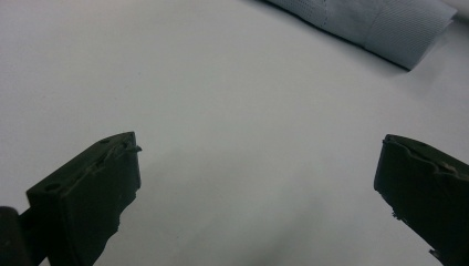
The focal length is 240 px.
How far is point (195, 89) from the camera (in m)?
0.200
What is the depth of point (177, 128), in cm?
17.4
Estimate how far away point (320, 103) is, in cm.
20.4
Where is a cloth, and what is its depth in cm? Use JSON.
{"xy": [395, 27], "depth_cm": 23.7}
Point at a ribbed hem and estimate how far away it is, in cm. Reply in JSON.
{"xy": [410, 21], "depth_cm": 23.0}
